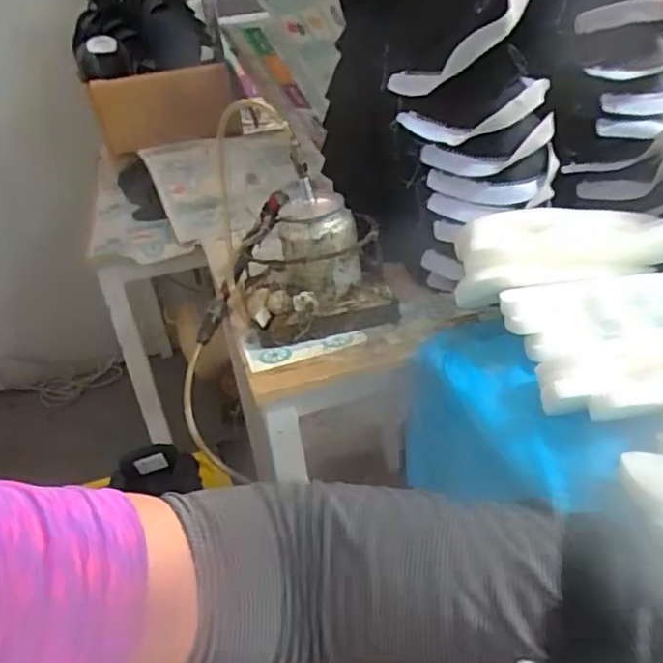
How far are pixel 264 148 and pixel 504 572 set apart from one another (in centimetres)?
130.6

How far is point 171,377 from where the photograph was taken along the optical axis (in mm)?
2405

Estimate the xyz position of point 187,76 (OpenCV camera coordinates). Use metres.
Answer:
(-0.332, -0.587, 1.520)

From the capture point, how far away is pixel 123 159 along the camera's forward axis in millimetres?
1598

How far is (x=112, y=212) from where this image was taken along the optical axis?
149.8cm

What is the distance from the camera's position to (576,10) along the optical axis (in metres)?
0.829

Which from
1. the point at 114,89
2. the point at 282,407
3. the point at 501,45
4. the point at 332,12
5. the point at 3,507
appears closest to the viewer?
the point at 3,507

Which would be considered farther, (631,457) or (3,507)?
(631,457)

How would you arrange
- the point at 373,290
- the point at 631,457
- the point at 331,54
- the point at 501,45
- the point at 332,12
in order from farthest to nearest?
the point at 331,54, the point at 332,12, the point at 373,290, the point at 501,45, the point at 631,457

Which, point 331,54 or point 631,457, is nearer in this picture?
point 631,457

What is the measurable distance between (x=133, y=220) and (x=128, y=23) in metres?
0.449

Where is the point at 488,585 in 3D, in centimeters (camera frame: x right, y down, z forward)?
(7.7, 12.4, 30.8)

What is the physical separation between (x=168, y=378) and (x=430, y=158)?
178.5cm

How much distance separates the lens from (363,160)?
3.019 feet

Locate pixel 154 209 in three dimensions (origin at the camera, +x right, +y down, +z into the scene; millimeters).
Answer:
(-382, -264, 1424)

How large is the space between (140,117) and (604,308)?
3.941ft

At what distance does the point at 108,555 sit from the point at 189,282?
1.966 metres

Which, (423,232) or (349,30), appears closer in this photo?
(349,30)

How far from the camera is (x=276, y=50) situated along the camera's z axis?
140.8cm

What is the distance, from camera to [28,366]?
7.585ft

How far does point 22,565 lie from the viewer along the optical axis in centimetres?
26.2

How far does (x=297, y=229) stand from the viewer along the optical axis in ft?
2.817

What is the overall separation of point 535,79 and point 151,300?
5.457 feet
